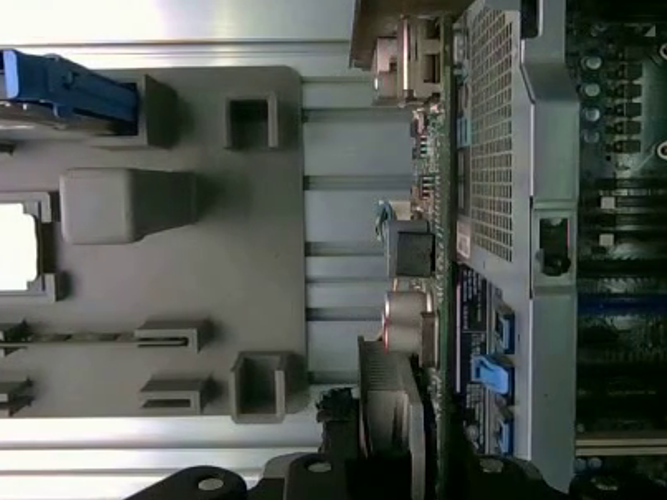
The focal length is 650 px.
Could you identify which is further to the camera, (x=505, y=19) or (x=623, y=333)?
(x=623, y=333)

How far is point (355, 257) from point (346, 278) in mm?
14

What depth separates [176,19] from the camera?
0.381 meters

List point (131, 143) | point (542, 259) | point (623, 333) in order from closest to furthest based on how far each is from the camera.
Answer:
point (542, 259) < point (131, 143) < point (623, 333)

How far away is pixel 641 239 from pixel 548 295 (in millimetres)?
175

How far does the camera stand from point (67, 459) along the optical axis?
41.4 cm

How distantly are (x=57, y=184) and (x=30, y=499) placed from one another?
0.655 ft

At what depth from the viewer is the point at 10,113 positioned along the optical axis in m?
0.250

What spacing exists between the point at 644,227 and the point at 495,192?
139mm

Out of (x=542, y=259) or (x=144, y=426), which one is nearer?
(x=542, y=259)

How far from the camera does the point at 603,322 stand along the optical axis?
373mm

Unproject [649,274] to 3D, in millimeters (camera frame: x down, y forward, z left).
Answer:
(14, 368, -182)

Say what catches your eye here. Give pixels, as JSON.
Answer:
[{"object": "card", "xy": [419, 254]}]

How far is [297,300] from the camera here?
0.392 meters

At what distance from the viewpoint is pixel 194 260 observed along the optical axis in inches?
15.40

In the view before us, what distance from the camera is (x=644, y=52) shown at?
1.164 feet

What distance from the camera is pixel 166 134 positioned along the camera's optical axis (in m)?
0.373

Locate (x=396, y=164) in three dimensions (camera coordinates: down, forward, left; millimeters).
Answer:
(-51, 384, -37)
